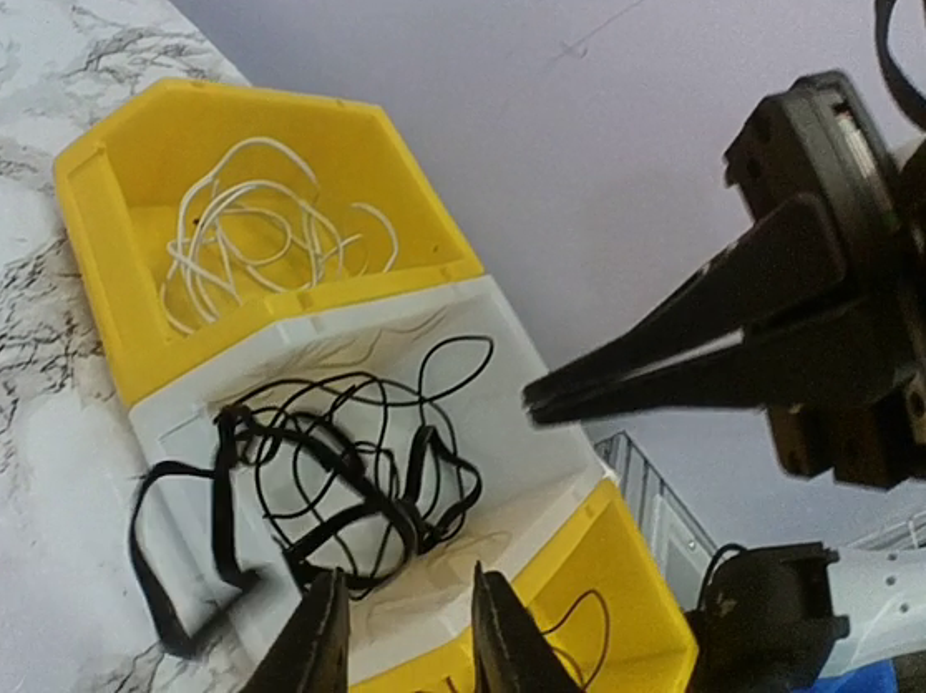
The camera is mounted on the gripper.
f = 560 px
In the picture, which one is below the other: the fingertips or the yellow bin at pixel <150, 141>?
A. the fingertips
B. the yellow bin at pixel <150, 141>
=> A.
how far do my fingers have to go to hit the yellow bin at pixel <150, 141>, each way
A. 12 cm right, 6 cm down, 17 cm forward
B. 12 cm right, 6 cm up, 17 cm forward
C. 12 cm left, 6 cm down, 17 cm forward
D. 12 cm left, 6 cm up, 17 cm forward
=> D.
